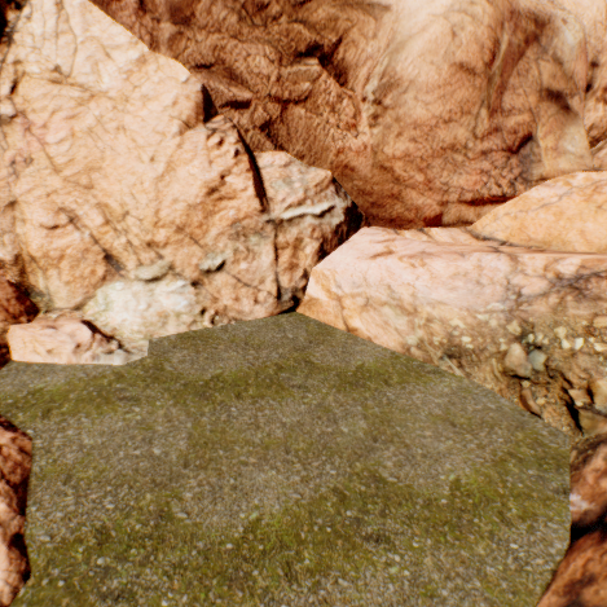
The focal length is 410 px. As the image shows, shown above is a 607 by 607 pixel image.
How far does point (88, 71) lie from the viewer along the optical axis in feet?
34.2

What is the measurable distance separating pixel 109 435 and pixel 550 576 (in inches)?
235

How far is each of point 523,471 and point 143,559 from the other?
5.46 m

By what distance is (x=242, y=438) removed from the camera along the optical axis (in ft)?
21.3

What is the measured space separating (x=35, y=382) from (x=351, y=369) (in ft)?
19.2

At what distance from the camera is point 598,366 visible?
7.17 metres

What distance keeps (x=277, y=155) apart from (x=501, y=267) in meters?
6.60

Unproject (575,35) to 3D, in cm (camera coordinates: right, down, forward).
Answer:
(783, -777, 1194)

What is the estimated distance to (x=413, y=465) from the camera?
6558 millimetres

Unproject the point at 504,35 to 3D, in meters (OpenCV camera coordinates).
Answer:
(5.20, -6.99, 10.65)

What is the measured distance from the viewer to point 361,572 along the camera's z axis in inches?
196

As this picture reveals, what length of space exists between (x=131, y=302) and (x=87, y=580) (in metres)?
5.60

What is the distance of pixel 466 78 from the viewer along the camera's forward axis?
1042 cm

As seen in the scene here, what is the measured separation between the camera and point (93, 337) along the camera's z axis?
800cm

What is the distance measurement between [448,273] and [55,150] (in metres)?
9.98

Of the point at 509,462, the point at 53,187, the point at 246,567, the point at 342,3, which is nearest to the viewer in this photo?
the point at 246,567

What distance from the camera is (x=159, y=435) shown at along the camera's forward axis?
627 cm

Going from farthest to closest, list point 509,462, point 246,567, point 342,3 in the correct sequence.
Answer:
point 342,3
point 509,462
point 246,567

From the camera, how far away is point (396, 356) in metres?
9.41

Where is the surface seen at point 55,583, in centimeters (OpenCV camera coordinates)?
(-256, 286, 430)

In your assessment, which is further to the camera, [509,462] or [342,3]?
[342,3]

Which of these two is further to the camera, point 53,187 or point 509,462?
point 53,187

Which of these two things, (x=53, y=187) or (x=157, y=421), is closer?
(x=157, y=421)
